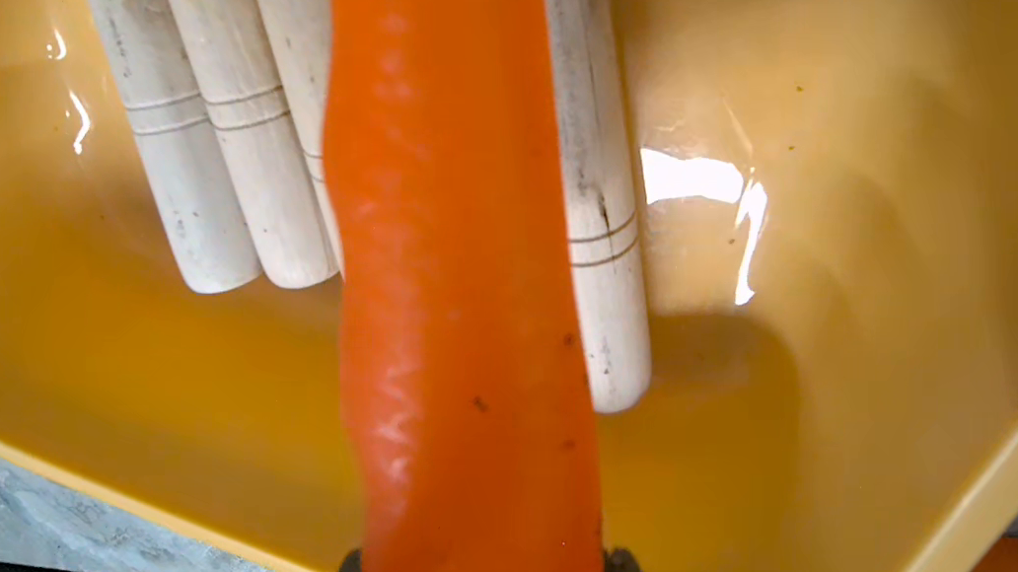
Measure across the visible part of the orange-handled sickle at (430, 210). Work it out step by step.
Real size ≈ 2.4 cm
Endpoints: (338, 220), (561, 198)
Apparent size = √((561 − 338)² + (220 − 198)²) = 224 px
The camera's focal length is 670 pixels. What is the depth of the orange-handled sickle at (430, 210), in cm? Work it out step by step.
Distance from the camera = focal length × real size / apparent size = 670 × 2.4 / 224 = 7.2 cm
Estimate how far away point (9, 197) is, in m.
0.187
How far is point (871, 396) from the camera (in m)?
0.129
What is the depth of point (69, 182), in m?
0.199
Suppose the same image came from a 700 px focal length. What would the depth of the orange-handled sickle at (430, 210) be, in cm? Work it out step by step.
Distance from the camera = focal length × real size / apparent size = 700 × 2.4 / 224 = 7.5 cm
